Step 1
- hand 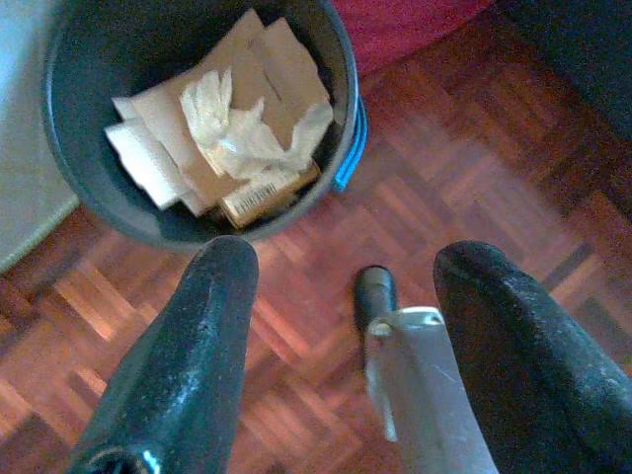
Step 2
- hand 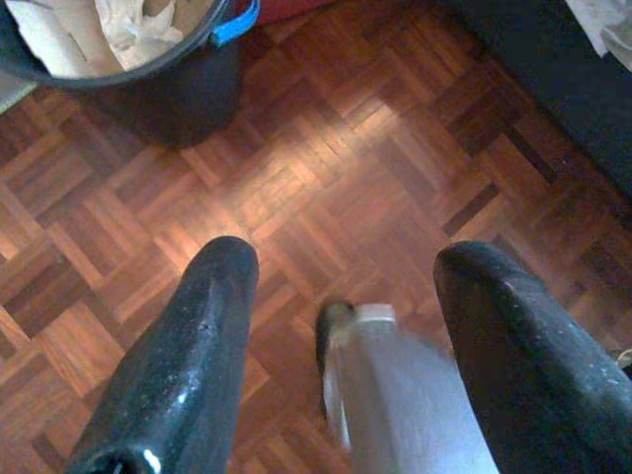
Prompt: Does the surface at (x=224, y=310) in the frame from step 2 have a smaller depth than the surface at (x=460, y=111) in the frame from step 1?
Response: yes

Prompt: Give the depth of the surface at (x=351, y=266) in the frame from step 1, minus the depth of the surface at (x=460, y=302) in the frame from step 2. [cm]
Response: 56.3 centimetres

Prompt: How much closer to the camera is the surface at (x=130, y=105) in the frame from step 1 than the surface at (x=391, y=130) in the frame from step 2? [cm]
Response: 17.9 centimetres

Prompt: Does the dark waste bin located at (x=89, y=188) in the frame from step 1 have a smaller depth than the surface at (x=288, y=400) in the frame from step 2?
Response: yes

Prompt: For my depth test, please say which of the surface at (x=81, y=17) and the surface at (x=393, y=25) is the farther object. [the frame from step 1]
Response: the surface at (x=393, y=25)

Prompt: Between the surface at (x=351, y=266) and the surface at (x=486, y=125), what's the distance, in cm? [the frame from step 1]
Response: 32.3 centimetres

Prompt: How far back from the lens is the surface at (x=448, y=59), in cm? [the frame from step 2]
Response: 69.4 centimetres

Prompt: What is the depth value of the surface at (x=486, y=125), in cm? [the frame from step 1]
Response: 65.6 centimetres

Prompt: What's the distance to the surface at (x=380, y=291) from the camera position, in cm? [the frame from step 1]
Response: 61.6 centimetres

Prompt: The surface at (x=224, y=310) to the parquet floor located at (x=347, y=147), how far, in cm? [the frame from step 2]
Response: 63.1 centimetres

